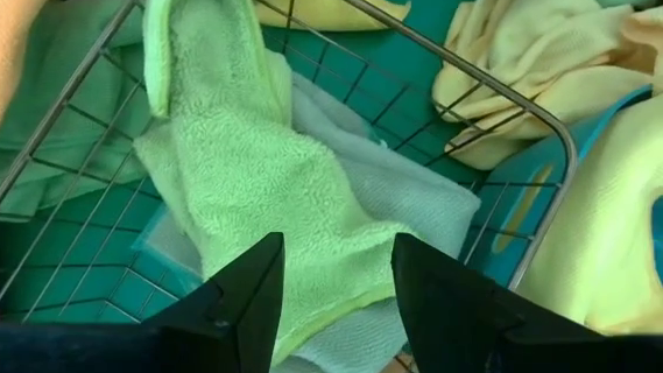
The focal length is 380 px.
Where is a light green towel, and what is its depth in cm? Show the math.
Position in the image: (256, 205)
Edge pixels: (145, 14), (347, 313)
Span in the image = sqrt((347 - 145)**2 + (313 - 14)**2) = 361 px
Physical span ~ 15.8 cm
Depth = focal length * physical span / span in the image = 380 * 15.8 / 361 = 16.6 cm
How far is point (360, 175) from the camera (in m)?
0.203
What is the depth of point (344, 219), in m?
0.173
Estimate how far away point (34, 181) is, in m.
0.252
